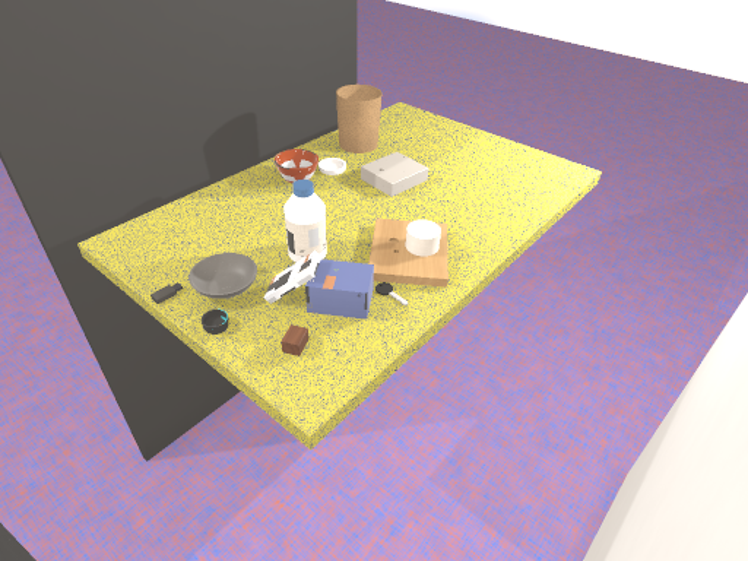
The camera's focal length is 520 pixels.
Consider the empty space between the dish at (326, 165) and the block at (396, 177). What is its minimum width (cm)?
4.0
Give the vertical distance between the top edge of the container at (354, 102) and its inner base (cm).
10.8
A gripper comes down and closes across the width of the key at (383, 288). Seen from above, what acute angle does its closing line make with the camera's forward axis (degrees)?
54
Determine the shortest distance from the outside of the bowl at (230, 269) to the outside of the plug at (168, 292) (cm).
1.9
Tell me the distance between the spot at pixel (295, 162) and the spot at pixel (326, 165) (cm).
6.2
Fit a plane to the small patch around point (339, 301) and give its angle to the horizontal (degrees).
90
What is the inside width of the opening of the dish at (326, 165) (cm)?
4.6
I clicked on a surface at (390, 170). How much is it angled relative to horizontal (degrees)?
0
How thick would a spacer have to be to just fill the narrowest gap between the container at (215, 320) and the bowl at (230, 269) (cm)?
1.8
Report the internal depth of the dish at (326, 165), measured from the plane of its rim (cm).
0.8
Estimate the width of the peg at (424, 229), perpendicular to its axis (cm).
5.3
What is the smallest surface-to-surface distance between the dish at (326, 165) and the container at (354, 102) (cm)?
5.3
